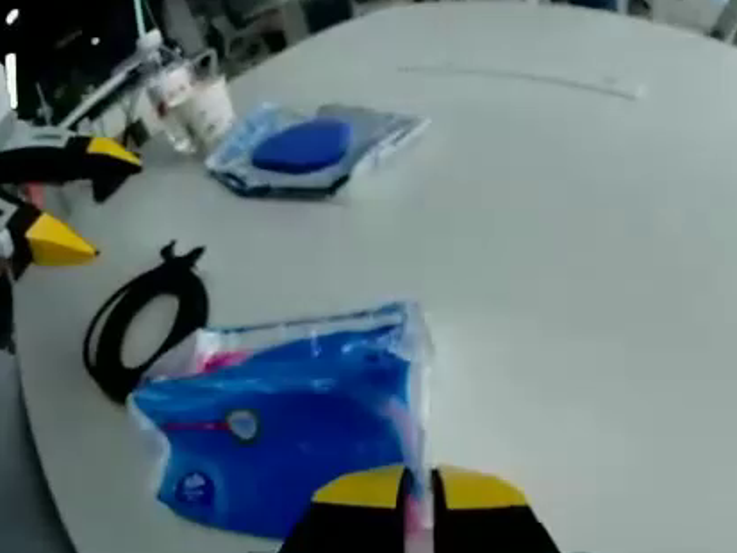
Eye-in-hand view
Of the blue packet seen at (x=293, y=416) and the surface at (x=523, y=195), the more distant from the viewpoint is the surface at (x=523, y=195).
Of the surface at (x=198, y=345) and the surface at (x=147, y=259), the one sitting further away is the surface at (x=147, y=259).
Going straight from the blue packet seen at (x=293, y=416) to the surface at (x=680, y=204) covers 26.0 cm.
